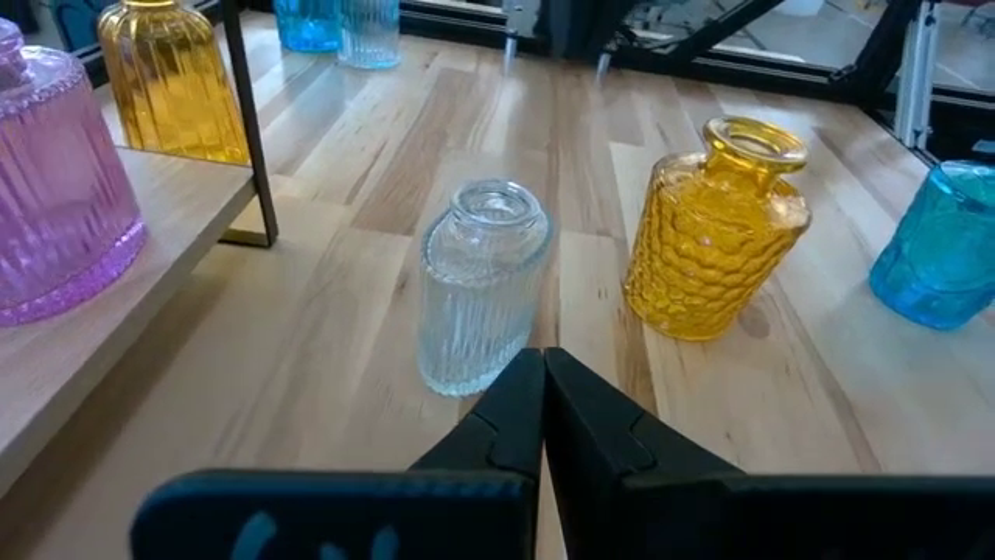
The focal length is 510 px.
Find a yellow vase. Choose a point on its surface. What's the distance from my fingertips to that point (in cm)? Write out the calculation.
Where the fingertips would meet: at (547, 372), depth: about 11.0 cm
Yellow vase: at (719, 231), depth: about 21.5 cm
Ahead = object depth - fingertip depth = 21.5 - 11.0 = 10.5 cm
Right of the fingertips: about 8.3 cm
Down from the fingertips: about -4.2 cm
Distance = sqrt(ahead^2 + right^2 + down^2) = sqrt(10.5^2 + 8.3^2 + (-4.2)^2) = 14.0 cm
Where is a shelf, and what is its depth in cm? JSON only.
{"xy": [94, 304], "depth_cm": 17.6}
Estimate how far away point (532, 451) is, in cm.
6.2
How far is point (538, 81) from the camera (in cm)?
51.9
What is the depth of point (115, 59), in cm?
26.0
